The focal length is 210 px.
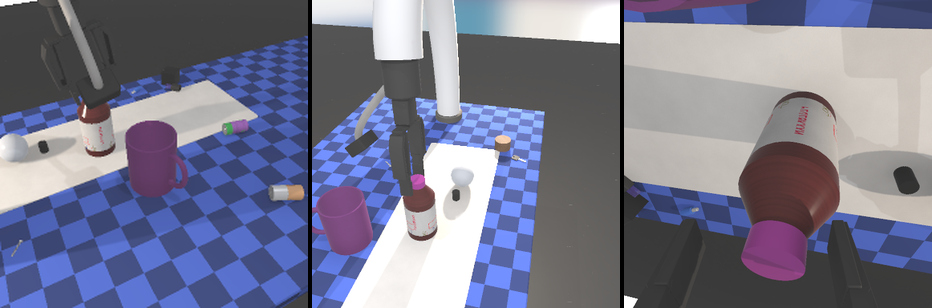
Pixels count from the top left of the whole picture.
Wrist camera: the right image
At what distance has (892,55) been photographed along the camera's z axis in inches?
6.20

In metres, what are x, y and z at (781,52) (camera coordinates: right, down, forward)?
(0.003, -0.082, 0.172)

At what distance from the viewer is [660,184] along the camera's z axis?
0.310 meters

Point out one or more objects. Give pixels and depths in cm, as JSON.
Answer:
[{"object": "plug", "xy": [688, 211], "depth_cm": 32.1}, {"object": "cap", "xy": [906, 180], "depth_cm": 19.7}, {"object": "bottle", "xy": [790, 185], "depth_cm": 10.6}]

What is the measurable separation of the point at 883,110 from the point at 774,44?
0.352ft

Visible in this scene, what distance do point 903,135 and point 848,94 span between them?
0.066 metres

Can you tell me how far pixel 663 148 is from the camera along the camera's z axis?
26.4 centimetres

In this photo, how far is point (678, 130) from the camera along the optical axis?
0.794 ft

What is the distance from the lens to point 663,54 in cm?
19.2

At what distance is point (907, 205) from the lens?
0.793 ft

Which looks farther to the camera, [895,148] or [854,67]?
[895,148]

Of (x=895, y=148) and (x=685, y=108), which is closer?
(x=895, y=148)

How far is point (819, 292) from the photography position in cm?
232.9

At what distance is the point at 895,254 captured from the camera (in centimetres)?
30.2

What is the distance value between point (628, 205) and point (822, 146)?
326mm

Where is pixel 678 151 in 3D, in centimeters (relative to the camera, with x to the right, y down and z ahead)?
(-12.3, -0.4, 26.2)

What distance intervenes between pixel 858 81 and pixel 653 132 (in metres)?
0.230
